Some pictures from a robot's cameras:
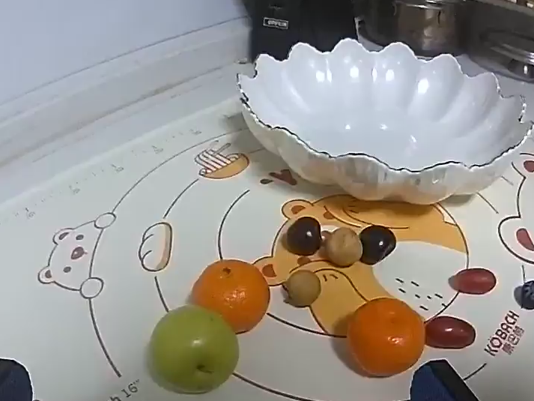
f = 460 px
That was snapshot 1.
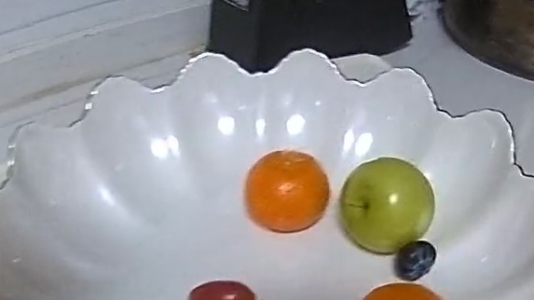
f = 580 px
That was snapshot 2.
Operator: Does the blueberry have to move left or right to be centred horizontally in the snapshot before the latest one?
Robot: left
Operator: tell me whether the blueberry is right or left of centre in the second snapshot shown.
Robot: right
